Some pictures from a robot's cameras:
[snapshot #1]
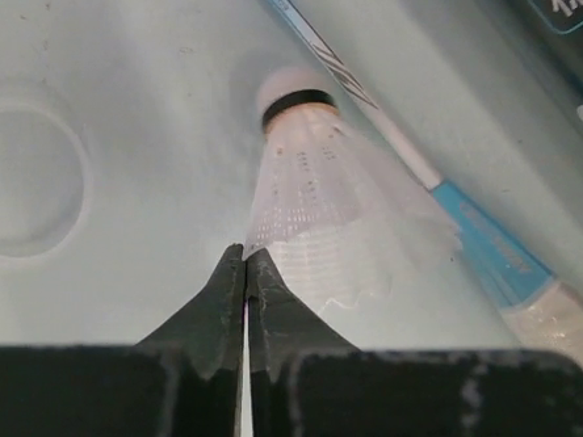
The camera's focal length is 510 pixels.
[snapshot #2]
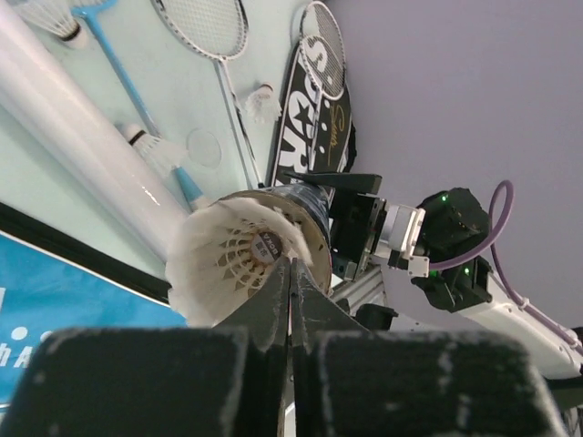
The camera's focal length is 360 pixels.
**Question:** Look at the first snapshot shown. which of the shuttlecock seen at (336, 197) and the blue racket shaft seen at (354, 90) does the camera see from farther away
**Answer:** the blue racket shaft

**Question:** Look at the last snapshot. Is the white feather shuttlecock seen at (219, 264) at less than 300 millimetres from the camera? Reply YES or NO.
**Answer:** YES

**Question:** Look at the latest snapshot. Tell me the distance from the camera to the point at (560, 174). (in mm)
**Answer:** 704 millimetres

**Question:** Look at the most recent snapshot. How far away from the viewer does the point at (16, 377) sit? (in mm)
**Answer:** 322 millimetres

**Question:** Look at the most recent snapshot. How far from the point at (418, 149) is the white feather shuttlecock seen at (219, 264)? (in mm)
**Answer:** 795 millimetres

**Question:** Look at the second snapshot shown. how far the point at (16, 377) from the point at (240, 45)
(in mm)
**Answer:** 569 millimetres

